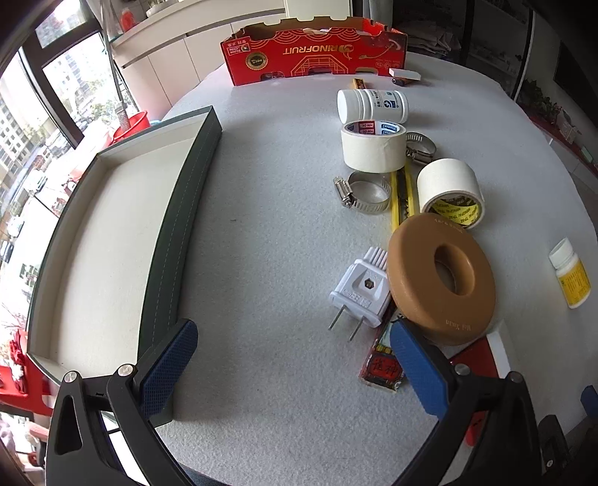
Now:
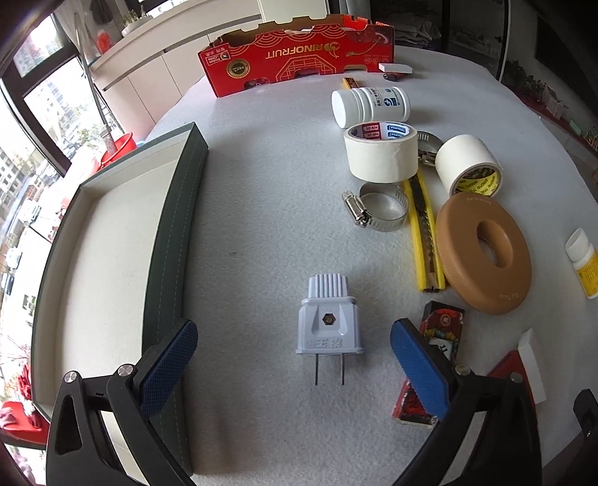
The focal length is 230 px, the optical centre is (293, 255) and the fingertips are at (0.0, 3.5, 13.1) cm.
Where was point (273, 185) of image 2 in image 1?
[275, 166]
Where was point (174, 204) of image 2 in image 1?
[188, 174]
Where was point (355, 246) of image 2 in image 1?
[339, 223]
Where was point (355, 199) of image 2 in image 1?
[344, 183]
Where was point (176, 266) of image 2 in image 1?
[184, 227]
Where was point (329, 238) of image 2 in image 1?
[318, 214]
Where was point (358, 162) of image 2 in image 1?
[350, 153]
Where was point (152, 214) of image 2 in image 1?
[164, 185]
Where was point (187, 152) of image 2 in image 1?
[203, 132]
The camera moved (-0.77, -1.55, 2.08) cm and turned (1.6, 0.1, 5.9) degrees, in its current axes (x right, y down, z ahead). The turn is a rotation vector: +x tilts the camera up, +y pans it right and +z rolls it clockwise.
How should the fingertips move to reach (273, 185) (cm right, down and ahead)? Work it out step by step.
In image 1: (275, 166)
Lens distortion: small
Without the rotation = (275, 166) rotated by (-1.6, -0.1, -5.9) degrees = (266, 176)
Parallax in y = 176 - 185 = -9 px, too small to triangulate
Estimated depth ≈ 17.0 cm
Right of the camera ≈ -1.6 cm
Down from the camera ≈ -5.4 cm
From the fingertips = (right, down, depth) - fingertips = (-1.6, -5.4, 17.0) - (0.0, 3.5, 13.1) = (-1.6, -8.9, 3.9) cm
Is that point where the fingertips would close? no
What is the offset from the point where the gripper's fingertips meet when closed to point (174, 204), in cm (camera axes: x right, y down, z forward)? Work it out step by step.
In image 1: (188, 174)
Lens distortion: too large to triangulate
Estimated depth ≈ 13.8 cm
Right of the camera ≈ -8.0 cm
Down from the camera ≈ -3.4 cm
From the fingertips = (right, down, depth) - fingertips = (-8.0, -3.4, 13.8) - (0.0, 3.5, 13.1) = (-8.0, -6.9, 0.7) cm
Is that point where the fingertips would close? no
